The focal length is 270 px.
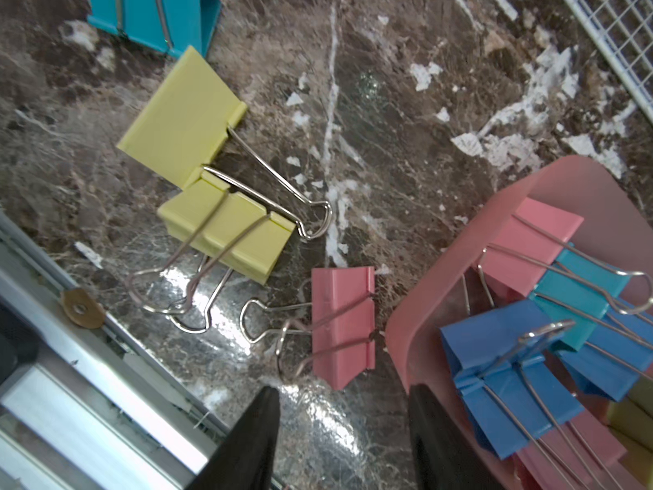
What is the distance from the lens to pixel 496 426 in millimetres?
132

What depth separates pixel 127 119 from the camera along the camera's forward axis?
0.140 metres

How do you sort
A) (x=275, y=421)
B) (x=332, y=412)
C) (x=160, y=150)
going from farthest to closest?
(x=332, y=412) > (x=160, y=150) > (x=275, y=421)

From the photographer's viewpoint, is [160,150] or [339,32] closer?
[160,150]

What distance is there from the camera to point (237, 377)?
0.470 feet

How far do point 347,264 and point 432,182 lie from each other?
6.6cm

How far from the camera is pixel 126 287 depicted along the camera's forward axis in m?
0.139

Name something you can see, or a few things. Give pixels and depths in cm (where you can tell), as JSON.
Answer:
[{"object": "storage box", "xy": [440, 288]}, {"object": "tabletop", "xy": [397, 128], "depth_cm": 15.4}]

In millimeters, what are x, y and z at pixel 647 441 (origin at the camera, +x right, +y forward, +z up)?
(169, 135, -96)

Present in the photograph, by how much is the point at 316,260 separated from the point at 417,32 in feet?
0.445

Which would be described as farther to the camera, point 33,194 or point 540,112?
point 540,112

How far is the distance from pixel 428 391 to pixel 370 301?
61 millimetres

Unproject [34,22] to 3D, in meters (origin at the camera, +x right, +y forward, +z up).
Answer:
(-0.137, 0.137, 0.098)

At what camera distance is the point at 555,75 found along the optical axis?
164 mm

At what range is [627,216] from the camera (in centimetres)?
12.7

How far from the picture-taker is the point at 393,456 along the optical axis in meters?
0.151

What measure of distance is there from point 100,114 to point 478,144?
0.201m

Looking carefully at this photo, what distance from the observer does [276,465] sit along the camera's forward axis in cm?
14.5
